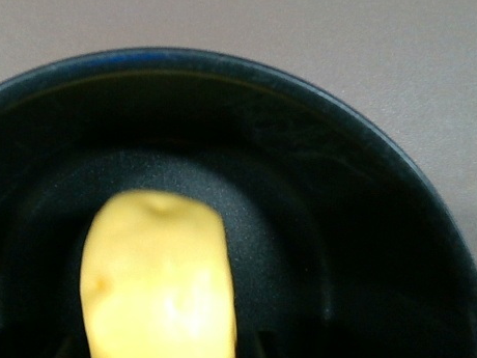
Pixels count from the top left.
Measure how far the potato sits above or below the gripper's centerline in the wrist view. Use inches. Answer in a sentence.
Answer: That's 1.1in up, gripper frame.
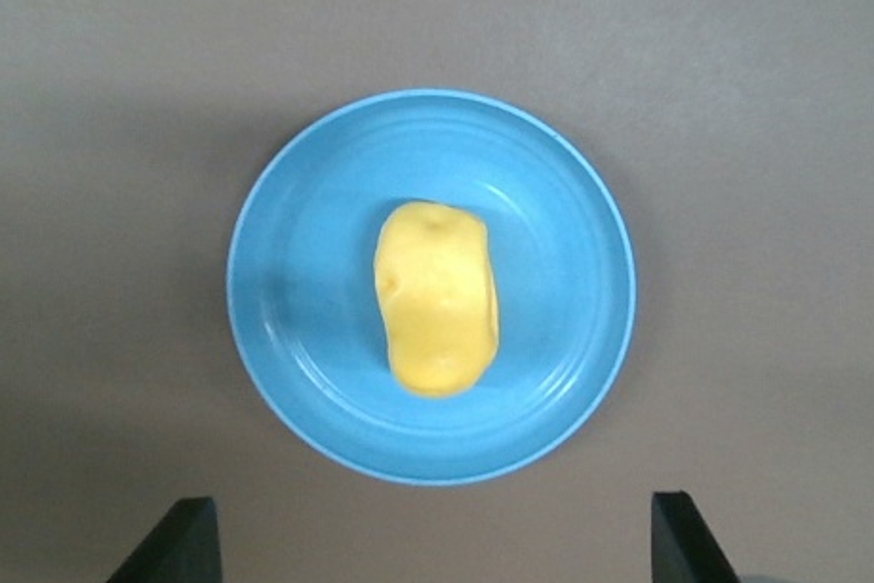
Measure how far the potato sits above or below the gripper's centerline in the wrist view. Use inches. Answer in a sentence.
Answer: That's 0.7in up, gripper frame.
